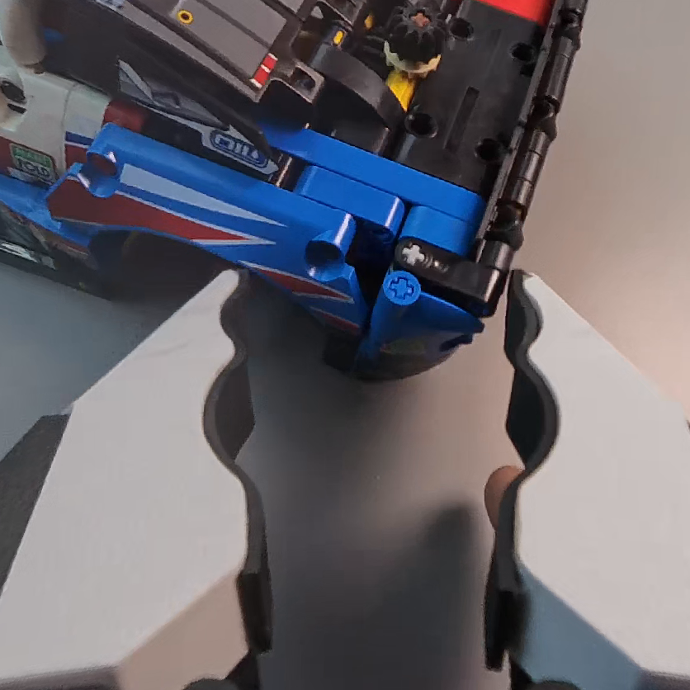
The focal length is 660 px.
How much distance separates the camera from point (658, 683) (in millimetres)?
60

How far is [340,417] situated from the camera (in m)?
0.167

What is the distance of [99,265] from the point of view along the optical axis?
6.38 inches

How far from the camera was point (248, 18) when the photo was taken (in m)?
0.126

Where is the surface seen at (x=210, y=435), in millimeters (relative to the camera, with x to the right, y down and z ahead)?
(-18, 12, 93)

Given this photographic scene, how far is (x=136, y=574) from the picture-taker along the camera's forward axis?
0.073 m

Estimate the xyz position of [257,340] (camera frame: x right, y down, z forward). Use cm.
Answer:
(-2.2, -0.1, 17.3)

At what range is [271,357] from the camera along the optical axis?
0.171 meters

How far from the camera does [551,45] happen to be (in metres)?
0.149

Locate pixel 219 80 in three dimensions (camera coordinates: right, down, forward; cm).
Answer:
(-2.3, -4.9, 12.4)

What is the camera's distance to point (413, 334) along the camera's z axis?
139 millimetres

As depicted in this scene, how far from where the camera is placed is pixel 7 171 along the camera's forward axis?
0.152 m
